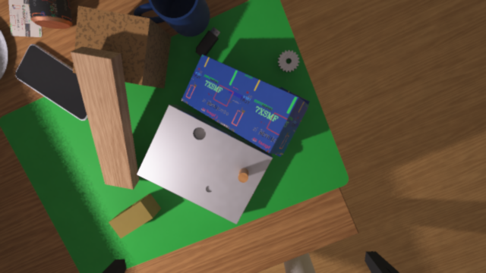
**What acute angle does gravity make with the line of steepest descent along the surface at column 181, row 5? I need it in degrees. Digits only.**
90

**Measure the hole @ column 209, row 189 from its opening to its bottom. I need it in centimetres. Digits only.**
0.3

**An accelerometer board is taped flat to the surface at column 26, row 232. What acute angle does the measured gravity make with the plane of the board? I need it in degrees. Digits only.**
90

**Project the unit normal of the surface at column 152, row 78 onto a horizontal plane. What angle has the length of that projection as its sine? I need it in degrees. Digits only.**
90

